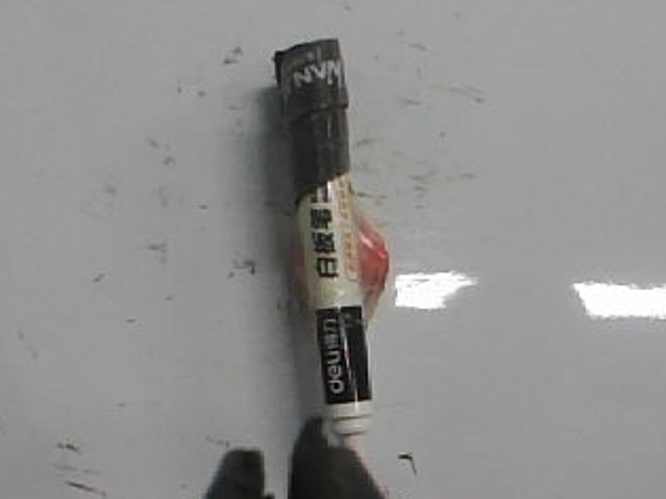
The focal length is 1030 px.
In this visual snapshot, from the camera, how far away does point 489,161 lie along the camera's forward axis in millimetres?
332

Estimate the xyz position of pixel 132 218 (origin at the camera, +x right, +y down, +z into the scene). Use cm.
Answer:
(-6.4, -1.0, 32.9)

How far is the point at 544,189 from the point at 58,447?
0.567 feet

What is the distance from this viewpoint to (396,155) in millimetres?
333

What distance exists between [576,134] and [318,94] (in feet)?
0.283

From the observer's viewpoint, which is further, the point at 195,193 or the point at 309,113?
the point at 195,193

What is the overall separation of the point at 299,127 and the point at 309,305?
0.173ft

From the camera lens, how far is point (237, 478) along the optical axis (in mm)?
116

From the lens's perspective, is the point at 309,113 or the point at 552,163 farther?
the point at 552,163

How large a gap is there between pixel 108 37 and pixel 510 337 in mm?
160

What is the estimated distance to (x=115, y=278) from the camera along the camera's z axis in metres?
0.326

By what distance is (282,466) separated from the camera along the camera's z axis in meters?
0.320

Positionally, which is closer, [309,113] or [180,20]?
[309,113]

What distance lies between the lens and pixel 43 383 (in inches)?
12.66

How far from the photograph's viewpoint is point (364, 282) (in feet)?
1.026

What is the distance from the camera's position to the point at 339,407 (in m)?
0.299

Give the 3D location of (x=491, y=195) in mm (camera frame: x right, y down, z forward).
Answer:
(50, -17, 331)

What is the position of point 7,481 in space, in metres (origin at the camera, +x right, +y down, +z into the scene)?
(-0.101, 0.072, 0.317)

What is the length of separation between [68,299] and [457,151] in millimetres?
132

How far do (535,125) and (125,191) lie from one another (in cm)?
13.2

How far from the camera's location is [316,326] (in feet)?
1.001
